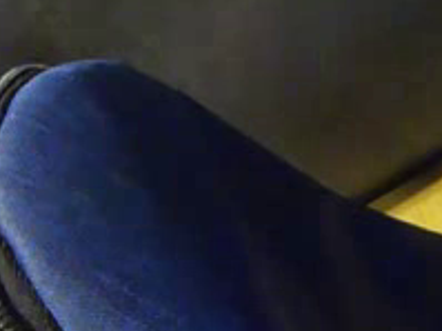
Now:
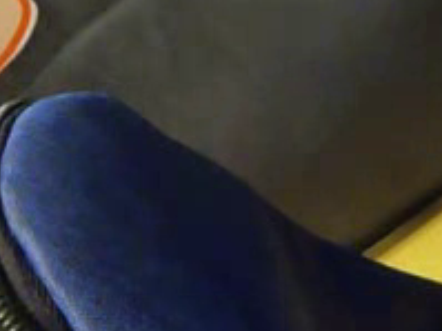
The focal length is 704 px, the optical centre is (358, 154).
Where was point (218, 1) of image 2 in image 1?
out of view
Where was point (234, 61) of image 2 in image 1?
out of view
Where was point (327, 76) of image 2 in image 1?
out of view
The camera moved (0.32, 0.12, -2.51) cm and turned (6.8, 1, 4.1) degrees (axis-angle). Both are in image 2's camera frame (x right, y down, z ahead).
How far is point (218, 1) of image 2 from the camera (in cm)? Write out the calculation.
In image 1: out of view, so can't triangulate
Estimated depth ≈ 15.4 cm
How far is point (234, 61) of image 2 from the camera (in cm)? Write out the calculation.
In image 1: out of view, so can't triangulate
Estimated depth ≈ 16.0 cm
